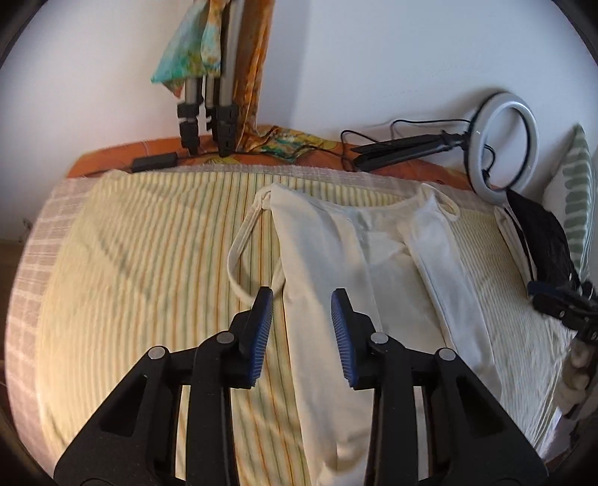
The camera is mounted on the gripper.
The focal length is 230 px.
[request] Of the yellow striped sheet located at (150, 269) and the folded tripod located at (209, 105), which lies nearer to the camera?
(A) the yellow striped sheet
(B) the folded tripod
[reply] A
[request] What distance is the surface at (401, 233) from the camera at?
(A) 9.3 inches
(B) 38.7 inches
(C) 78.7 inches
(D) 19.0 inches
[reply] A
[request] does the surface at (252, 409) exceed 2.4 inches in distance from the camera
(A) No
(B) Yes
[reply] B
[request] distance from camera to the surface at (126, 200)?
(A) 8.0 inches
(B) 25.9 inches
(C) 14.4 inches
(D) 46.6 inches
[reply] A
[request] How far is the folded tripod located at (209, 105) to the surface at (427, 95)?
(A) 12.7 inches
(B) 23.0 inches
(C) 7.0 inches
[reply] A
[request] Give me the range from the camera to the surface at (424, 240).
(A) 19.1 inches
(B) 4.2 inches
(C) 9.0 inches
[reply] C
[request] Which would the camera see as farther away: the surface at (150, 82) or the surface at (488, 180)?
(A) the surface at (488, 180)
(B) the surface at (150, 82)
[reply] A
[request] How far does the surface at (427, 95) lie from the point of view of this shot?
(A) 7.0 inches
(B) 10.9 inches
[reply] B
